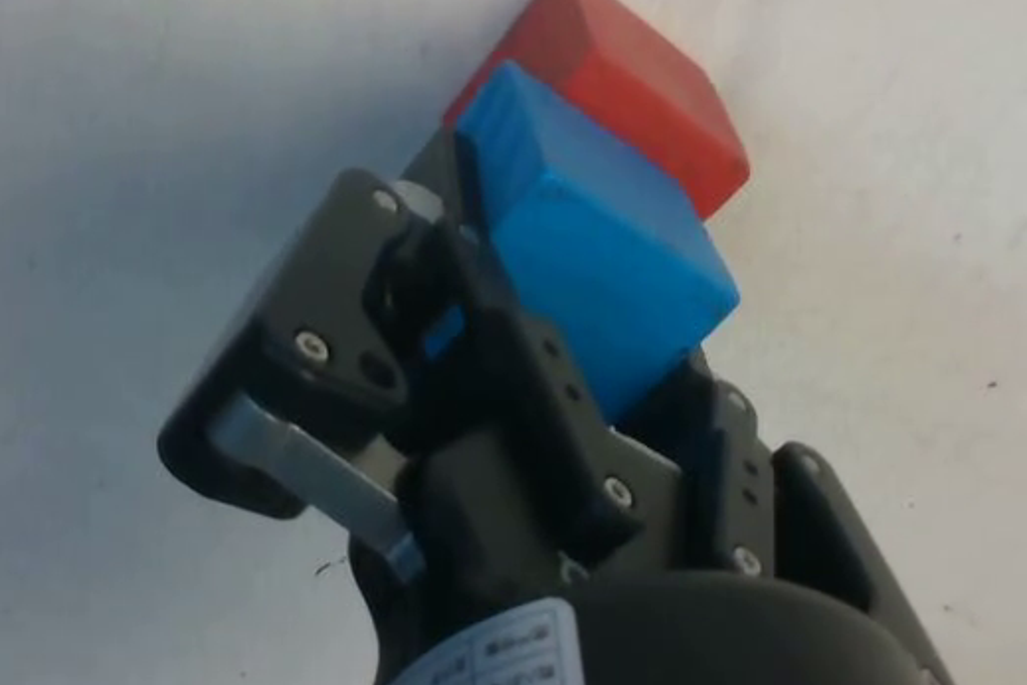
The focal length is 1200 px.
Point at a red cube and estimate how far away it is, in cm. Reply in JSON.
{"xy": [576, 38], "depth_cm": 26.1}
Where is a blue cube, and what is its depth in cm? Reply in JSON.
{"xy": [602, 242], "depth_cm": 21.6}
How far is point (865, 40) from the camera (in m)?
0.303
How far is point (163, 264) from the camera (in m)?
0.340
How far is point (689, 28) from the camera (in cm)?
29.9
